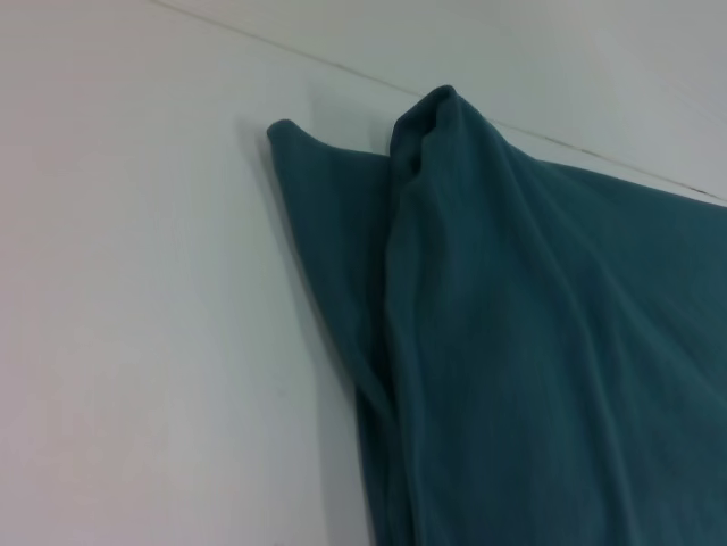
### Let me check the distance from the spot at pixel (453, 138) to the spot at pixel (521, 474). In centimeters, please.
13.6

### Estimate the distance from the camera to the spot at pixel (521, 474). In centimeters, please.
22.6

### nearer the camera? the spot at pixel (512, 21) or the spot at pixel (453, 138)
spot at pixel (453, 138)

